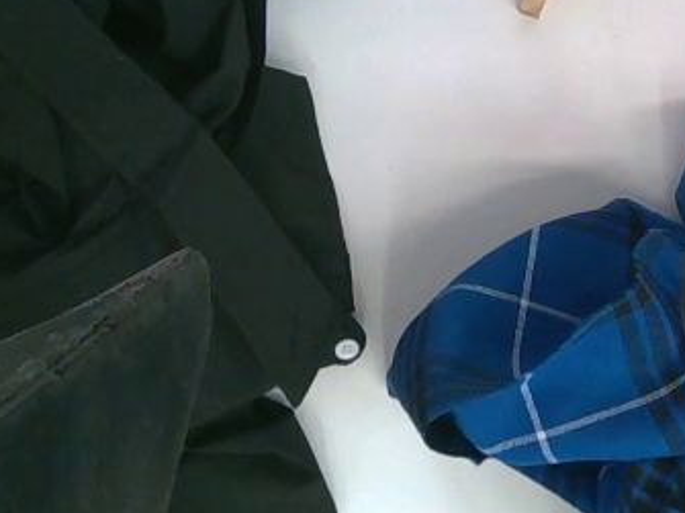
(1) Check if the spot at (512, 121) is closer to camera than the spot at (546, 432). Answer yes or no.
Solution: No
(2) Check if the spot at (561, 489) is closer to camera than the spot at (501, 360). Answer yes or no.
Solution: No
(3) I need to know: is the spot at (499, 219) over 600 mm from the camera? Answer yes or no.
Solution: No
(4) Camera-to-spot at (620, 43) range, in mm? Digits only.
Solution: 427
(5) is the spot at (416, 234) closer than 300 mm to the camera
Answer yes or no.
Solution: No
